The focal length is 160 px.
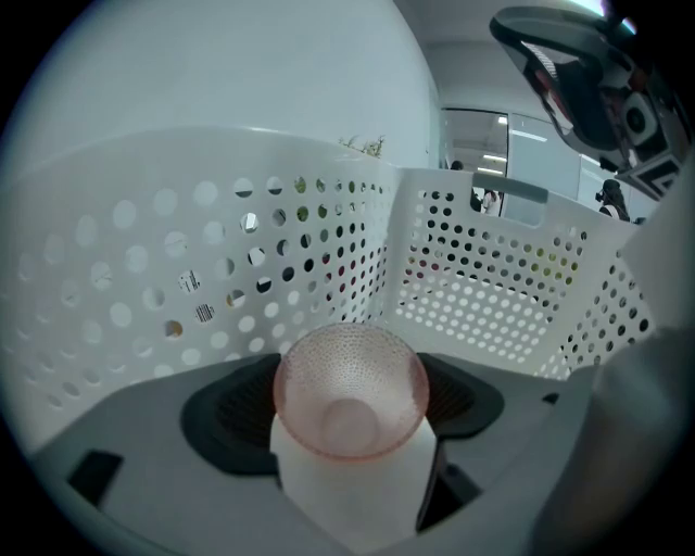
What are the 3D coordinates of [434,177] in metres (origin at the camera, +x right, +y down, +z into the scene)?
(0.092, -0.106, 0.148)

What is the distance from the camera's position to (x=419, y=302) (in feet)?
0.689

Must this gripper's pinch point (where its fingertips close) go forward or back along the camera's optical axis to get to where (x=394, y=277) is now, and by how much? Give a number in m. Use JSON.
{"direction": "forward", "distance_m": 0.103}

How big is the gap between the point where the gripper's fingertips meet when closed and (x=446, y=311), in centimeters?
14.7

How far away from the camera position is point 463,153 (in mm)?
3433

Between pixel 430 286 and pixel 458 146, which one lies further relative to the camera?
pixel 458 146

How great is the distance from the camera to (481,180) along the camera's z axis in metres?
0.125

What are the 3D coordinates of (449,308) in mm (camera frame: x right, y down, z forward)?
(130, 42, 191)

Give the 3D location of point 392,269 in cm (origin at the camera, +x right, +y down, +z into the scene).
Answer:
(5.7, -0.9, 20.8)

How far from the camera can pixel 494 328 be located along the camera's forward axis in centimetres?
16.3

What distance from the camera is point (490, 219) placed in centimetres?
13.3

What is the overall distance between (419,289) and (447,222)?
9.1 cm

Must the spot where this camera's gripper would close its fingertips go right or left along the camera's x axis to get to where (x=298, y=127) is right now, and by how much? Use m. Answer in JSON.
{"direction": "left", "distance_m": 0.126}

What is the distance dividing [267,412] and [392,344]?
0.088 m

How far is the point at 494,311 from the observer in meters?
0.159

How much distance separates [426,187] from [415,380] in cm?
18.2

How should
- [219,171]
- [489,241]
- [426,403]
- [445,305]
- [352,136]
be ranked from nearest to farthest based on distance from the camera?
[219,171] < [426,403] < [489,241] < [445,305] < [352,136]

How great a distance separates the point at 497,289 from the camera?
0.151 meters

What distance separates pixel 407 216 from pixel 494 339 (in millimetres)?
196

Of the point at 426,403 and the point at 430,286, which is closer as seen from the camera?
the point at 426,403

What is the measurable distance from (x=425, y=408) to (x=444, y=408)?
1.4cm

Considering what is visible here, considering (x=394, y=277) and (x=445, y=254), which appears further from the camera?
(x=394, y=277)

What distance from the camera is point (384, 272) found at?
20.2 cm

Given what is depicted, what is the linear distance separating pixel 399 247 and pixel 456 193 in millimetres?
89

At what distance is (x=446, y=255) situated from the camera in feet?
0.569

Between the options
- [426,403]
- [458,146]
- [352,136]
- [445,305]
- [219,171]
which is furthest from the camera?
[458,146]

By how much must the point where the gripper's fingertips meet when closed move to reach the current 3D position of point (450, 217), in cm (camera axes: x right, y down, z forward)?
(10.2, -11.8, 4.6)
